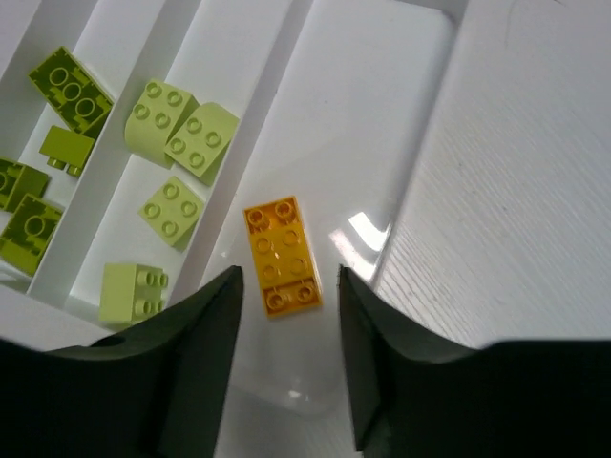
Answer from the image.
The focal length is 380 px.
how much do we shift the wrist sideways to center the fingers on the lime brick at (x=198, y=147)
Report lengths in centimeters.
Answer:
6.0 centimeters left
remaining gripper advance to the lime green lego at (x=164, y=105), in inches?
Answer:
5.1 inches
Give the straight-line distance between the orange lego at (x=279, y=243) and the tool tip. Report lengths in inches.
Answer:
2.5 inches
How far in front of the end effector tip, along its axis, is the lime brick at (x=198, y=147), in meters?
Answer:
0.102 meters
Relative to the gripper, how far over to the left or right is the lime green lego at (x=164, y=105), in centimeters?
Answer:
8.3 centimeters left
